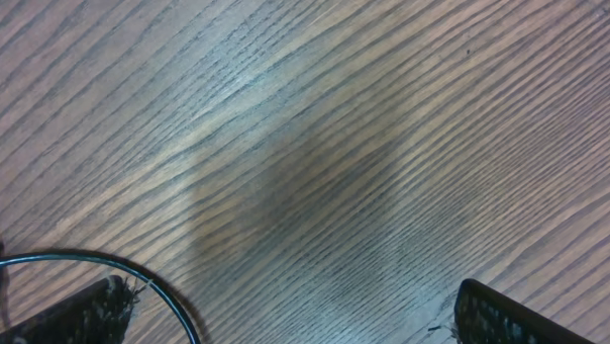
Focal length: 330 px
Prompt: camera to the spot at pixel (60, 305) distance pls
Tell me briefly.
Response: The depth is 7.0 cm.

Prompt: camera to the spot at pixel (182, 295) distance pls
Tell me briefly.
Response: The depth is 18.3 cm.

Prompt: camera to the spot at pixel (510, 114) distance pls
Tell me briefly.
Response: The depth is 18.1 cm.

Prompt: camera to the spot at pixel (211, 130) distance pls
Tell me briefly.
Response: The depth is 17.4 cm.

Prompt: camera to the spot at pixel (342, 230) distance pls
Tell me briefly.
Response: The depth is 18.4 cm.

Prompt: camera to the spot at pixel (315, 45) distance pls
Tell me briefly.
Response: The depth is 17.2 cm.

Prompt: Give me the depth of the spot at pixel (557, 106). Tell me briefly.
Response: I'd estimate 18.2 cm.

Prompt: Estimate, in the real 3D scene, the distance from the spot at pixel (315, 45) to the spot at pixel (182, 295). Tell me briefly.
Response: My estimate is 15.6 cm.

